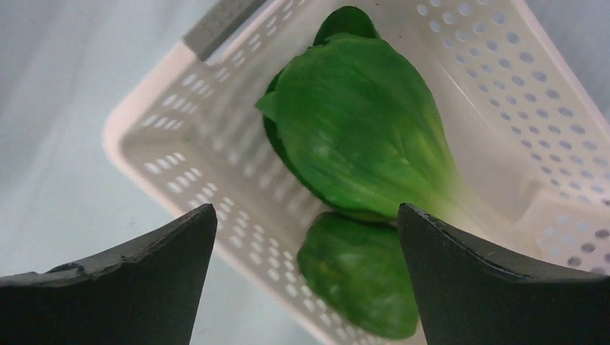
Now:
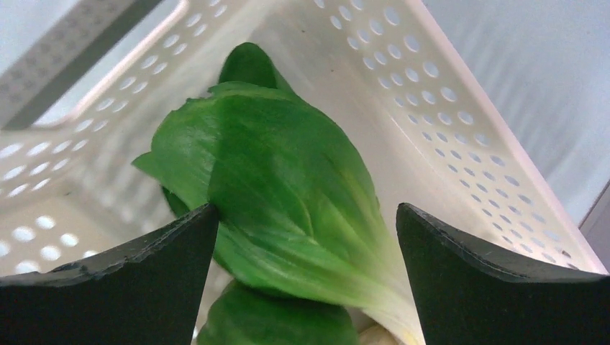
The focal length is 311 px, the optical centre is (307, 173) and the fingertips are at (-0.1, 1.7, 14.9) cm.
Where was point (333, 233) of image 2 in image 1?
[419, 155]
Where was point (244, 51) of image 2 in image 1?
[341, 13]
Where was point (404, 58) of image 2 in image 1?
[473, 13]
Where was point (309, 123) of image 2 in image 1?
[399, 64]
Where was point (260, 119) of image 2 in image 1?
[365, 60]
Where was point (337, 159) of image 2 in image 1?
[419, 96]
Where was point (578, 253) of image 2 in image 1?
out of view
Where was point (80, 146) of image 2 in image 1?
[209, 94]
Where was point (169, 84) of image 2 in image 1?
[273, 47]
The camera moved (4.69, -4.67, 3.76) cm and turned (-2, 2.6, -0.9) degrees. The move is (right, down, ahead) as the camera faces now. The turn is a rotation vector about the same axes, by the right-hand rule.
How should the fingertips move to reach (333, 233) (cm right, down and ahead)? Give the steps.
Same point in image 1: (419, 155)
Lens distortion: small
Corrected for the turn = (419, 155) rotated by (2, -2.6, 0.9) degrees = (404, 146)
Shift in y = 146 - 233 = -87 px
Pixels from centre = 146 - 173 = -27 px
Depth = (focal length * move down - pixels from centre * move ahead) / shift = (311 * (-4.67) - (-27) * 3.76) / (-87) = (-1452.37 - (-101.52)) / (-87) = -1350.85 / (-87) = 15.5 cm
Right of the camera = (x - centre x) * depth / focal length = (333 - 307) * 15.5 / 311 = 1.3 cm
Down from the camera = (y - centre y) * depth / focal length = (233 - 173) * 15.5 / 311 = 3.0 cm
Offset = (right, down, depth) - fingertips = (1.3, 3.0, 15.5) - (-0.1, 1.7, 14.9) = (1.4, 1.3, 0.6) cm
Between the fingers? maybe
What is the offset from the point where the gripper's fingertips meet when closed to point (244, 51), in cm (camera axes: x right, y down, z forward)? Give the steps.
Same point in image 1: (341, 13)
Lens distortion: small
Corrected for the turn = (341, 13) rotated by (2, -2.6, 0.9) degrees = (330, 0)
Shift in x = 330 - 244 = 86 px
Pixels from centre = 330 - 307 = 23 px
Depth = (focal length * move right - pixels from centre * move ahead) / shift = (311 * 4.69 - 23 * 3.76) / 86 = (1458.59 - 86.48) / 86 = 1372.11 / 86 = 16.0 cm
Right of the camera = (x - centre x) * depth / focal length = (244 - 307) * 16.0 / 311 = -3.2 cm
Down from the camera = (y - centre y) * depth / focal length = (51 - 173) * 16.0 / 311 = -6.3 cm
Offset = (right, down, depth) - fingertips = (-3.2, -6.3, 16.0) - (-0.1, 1.7, 14.9) = (-3.1, -8.0, 1.1) cm
Between the fingers? no
